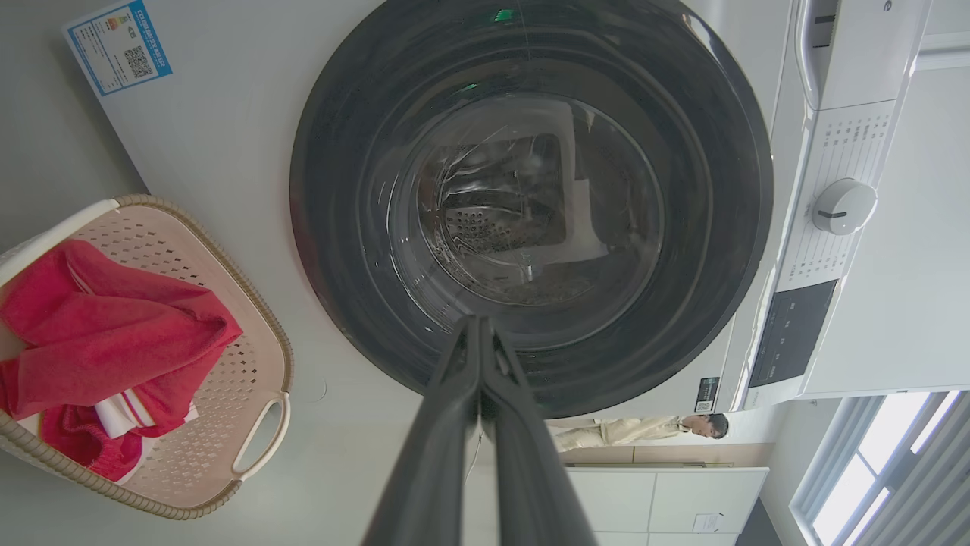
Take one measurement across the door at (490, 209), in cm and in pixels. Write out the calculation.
Actual span ~ 43.7 cm
Edges: (292, 209), (771, 209)
Span in pixels = 771 - 292 = 479 px
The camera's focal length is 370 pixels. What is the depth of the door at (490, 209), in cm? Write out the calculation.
Depth = focal length * actual span / span in pixels = 370 * 43.7 / 479 = 33.8 cm
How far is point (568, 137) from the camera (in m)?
0.361
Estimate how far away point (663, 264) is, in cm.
37.4
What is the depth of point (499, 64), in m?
0.311
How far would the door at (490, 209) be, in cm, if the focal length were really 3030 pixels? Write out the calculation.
Depth = focal length * actual span / span in pixels = 3030 * 43.7 / 479 = 276.4 cm
